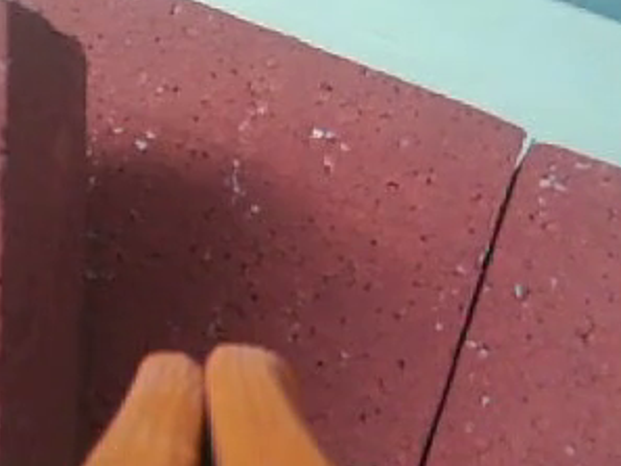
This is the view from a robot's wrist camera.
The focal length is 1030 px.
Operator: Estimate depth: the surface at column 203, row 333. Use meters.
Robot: It's about 0.22 m away.
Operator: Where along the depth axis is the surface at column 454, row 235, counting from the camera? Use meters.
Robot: Somewhere near 0.24 m.
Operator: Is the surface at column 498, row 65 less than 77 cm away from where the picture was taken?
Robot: yes
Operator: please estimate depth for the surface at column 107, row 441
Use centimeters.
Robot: Somewhere near 9 cm.
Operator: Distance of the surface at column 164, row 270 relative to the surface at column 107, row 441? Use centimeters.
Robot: It's about 13 cm.
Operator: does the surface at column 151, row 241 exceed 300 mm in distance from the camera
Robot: no
